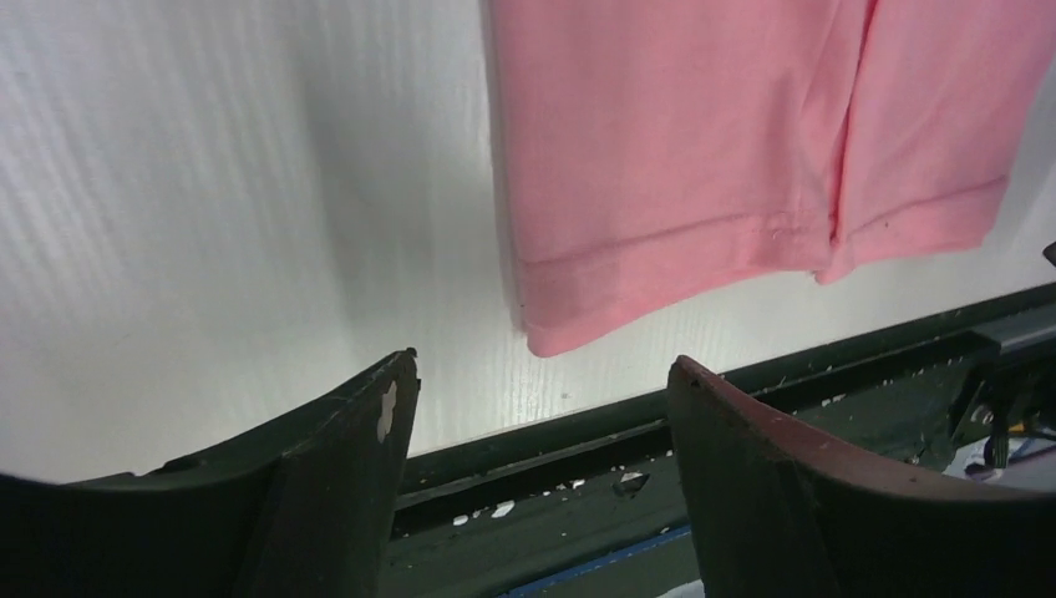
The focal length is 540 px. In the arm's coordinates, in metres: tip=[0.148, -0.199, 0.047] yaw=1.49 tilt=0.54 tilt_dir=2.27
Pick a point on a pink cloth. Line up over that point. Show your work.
Pink cloth: pixel (746, 137)
Going straight down, the gripper lands at: (495, 312)
Error right in the picture ≈ 0.088 m
Error up in the picture ≈ 0.050 m
Picture right, in the arm's axes = (cos(yaw), sin(yaw)) = (cos(1.49), sin(1.49)) = (0.081, 0.997)
Picture up, in the arm's axes = (-sin(yaw), cos(yaw)) = (-0.997, 0.081)
Move = error right × picture right + error up × picture up = 0.088 × (0.081, 0.997) + 0.050 × (-0.997, 0.081) = (-0.043, 0.092) m
New position = tip + move = (0.148, -0.199) + (-0.043, 0.092) = (0.105, -0.107) m
Distance to move = √((-0.043)² + 0.092²) = 0.102 m
Lined up to begin with (within 0.02 m)? 0.102 ≥ 0.02, so no
